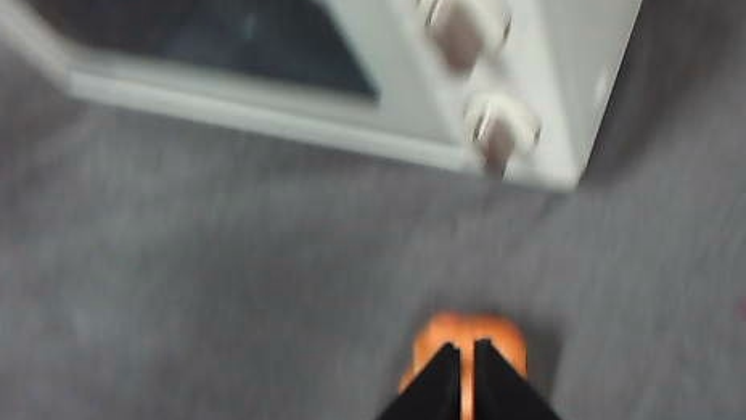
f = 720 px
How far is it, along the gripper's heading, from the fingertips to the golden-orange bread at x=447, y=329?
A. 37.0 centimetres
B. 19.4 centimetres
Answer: B.
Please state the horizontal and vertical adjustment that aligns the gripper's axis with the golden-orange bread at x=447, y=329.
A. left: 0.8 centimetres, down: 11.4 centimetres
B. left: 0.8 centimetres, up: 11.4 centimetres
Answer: A.
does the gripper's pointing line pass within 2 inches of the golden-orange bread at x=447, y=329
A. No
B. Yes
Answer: A.
